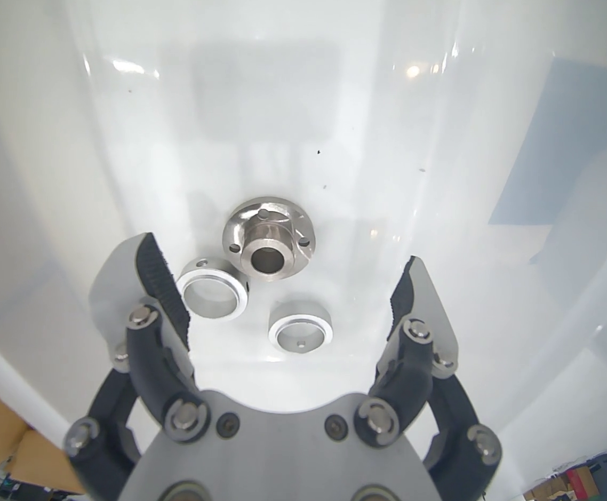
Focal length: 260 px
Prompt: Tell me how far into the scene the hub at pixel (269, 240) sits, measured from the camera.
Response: 13.2 centimeters

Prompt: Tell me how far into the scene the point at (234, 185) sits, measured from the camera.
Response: 14.0 centimeters

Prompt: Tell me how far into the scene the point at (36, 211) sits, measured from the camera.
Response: 13.7 centimeters

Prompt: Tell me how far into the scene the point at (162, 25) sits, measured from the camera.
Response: 9.8 centimeters

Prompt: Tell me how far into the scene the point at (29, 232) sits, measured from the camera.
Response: 13.5 centimeters

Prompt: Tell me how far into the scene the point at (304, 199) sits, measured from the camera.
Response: 14.8 centimeters

